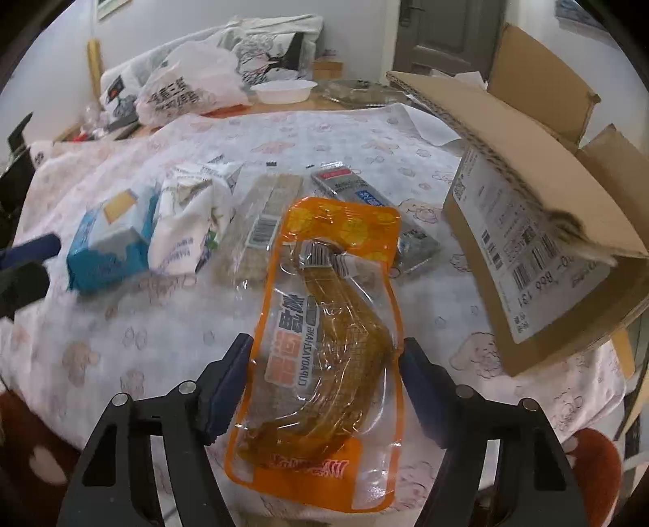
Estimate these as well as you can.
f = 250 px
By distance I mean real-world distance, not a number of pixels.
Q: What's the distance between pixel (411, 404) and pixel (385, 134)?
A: 13.4 in.
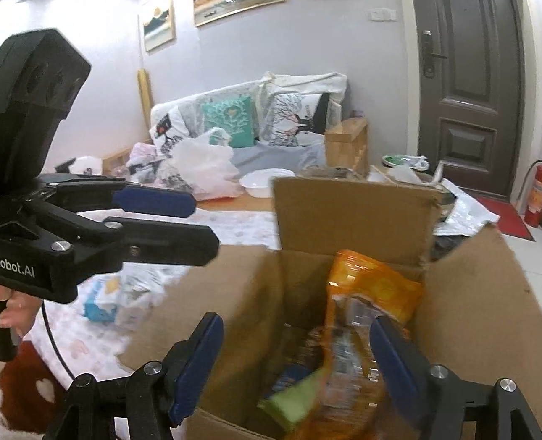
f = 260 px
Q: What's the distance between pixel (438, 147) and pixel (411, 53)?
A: 29.6 in.
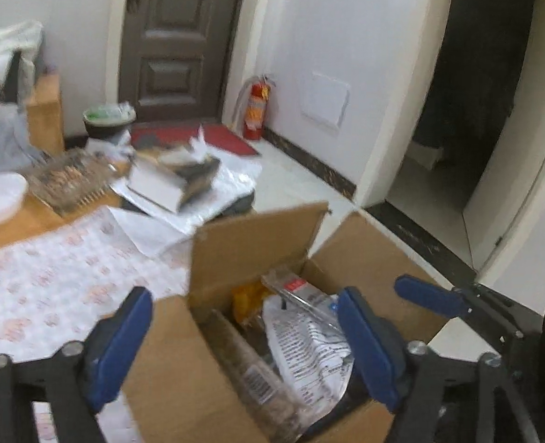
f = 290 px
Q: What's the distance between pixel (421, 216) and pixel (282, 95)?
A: 49.9 in.
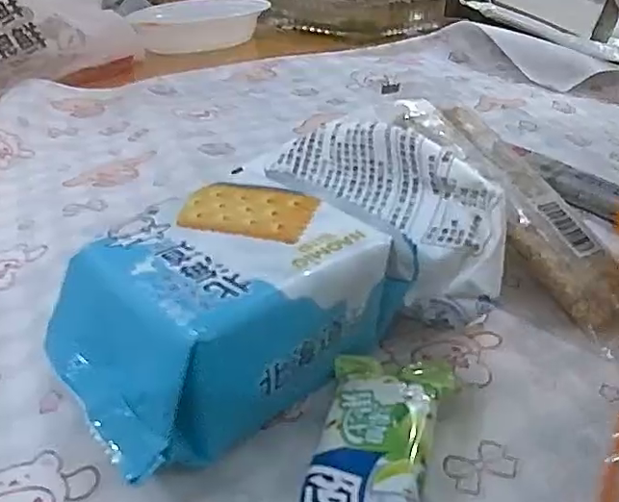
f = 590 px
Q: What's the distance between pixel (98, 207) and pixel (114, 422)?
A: 6.2 in.
